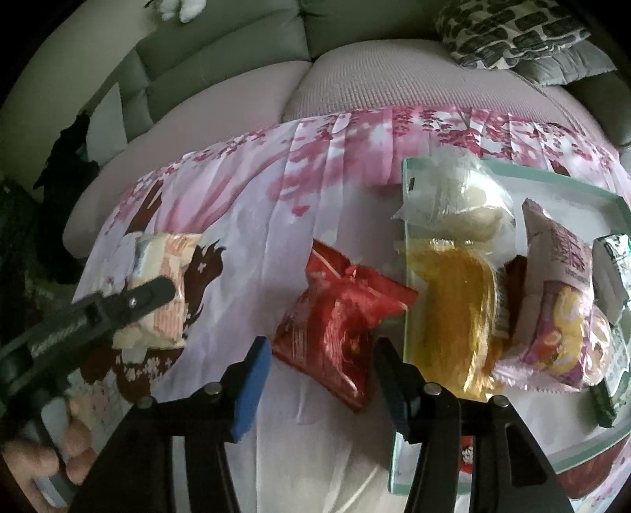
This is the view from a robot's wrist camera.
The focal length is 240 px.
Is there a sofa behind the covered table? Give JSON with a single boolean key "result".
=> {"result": true}
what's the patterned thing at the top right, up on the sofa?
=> a cushion
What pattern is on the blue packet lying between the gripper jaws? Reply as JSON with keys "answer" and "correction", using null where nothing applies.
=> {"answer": null, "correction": "The packet between the jaws is red, not blue."}
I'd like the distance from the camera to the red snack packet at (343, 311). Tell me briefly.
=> 12.3 centimeters.
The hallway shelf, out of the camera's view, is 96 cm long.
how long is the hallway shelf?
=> 96 cm
